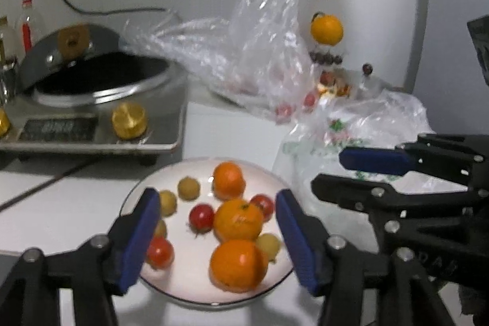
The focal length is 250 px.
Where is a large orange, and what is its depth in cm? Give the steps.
Position in the image: (229, 184)
Endpoints: (212, 184), (243, 176)
Size in pixels = √((243 - 212)² + (184 - 176)²) = 32 px
Actual size ≈ 3.3 cm
Distance from the camera = focal length × actual size / size in pixels = 250 × 3.3 / 32 = 25.8 cm
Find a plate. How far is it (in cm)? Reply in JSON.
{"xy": [187, 283], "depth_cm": 17.5}
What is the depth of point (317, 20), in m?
0.592
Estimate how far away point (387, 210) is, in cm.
8.9
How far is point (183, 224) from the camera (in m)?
0.234
